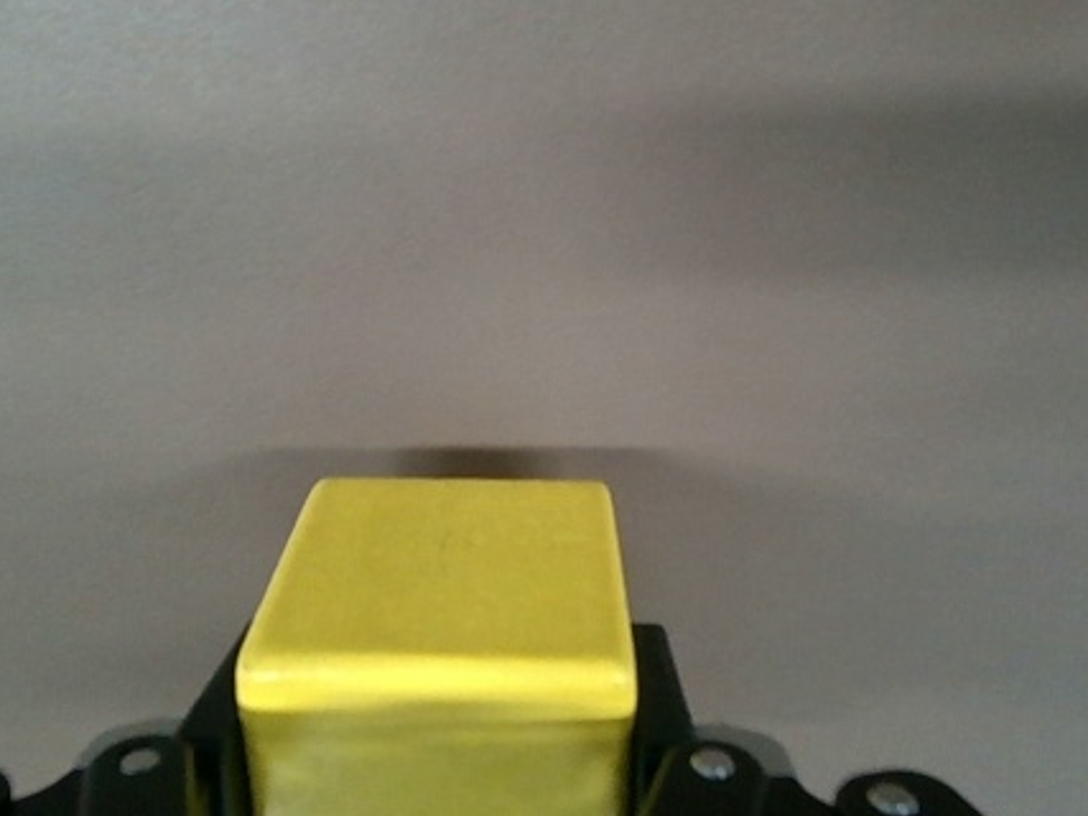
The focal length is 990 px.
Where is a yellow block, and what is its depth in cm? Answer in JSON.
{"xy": [436, 679], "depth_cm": 12.2}
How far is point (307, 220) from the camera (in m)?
0.18
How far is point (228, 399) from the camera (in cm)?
18.6
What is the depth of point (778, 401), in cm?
18.3
